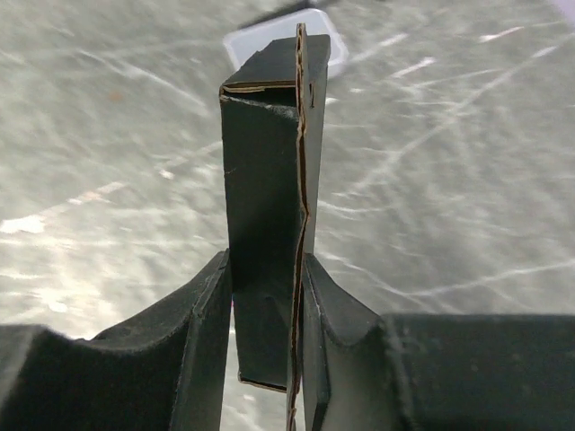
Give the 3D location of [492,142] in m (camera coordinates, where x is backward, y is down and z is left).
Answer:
(-0.370, -0.070, -0.195)

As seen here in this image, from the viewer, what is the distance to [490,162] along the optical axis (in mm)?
364

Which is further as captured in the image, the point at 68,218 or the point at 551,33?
the point at 551,33

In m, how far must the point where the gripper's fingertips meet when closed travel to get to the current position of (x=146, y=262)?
0.21

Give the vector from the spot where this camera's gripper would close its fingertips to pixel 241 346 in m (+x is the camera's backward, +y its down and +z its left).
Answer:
(-0.004, 0.034, 0.011)

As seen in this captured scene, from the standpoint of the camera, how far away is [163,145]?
364 millimetres

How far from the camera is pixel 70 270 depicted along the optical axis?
325 mm

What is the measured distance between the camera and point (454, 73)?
39.5cm

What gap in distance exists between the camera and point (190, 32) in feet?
1.33

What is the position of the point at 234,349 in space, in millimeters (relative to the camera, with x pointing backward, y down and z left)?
(-307, 106, 42)

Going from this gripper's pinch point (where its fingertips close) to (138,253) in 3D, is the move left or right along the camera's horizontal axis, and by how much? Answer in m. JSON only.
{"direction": "left", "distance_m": 0.120}

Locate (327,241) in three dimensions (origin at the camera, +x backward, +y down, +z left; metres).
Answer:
(-0.337, 0.023, -0.034)

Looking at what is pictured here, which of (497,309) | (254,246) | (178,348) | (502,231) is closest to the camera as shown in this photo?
(178,348)

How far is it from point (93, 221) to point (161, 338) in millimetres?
310

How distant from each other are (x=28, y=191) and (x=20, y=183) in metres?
0.01

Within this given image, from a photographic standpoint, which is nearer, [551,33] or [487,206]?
[487,206]

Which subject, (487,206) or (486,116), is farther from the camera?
(486,116)

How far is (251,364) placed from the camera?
15.8cm

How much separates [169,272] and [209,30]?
256 millimetres

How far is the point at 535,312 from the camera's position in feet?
1.05

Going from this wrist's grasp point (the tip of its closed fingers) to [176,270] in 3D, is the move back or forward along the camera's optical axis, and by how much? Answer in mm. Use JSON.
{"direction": "forward", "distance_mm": 178}

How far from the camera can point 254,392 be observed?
0.978 ft

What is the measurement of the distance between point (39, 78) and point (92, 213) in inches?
6.40

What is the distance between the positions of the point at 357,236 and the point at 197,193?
5.77 inches

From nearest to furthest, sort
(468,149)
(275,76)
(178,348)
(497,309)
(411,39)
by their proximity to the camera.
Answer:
(178,348) → (275,76) → (497,309) → (468,149) → (411,39)

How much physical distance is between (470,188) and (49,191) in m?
0.38

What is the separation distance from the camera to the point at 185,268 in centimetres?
32.8
